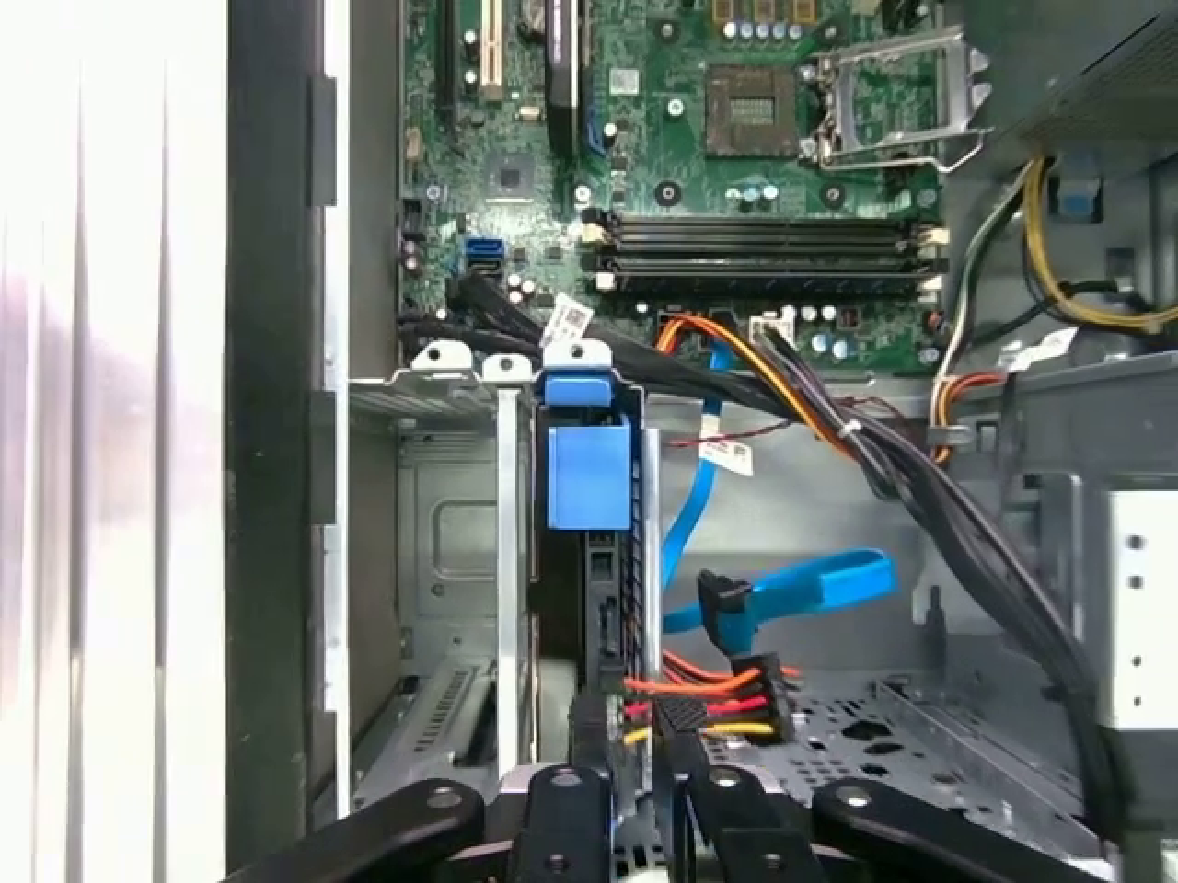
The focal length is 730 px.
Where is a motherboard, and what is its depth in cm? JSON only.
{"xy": [612, 155], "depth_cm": 33.1}
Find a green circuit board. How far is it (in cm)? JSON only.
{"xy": [485, 175], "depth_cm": 33.0}
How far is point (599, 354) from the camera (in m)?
0.186
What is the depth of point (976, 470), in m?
0.287
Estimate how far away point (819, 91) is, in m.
0.330
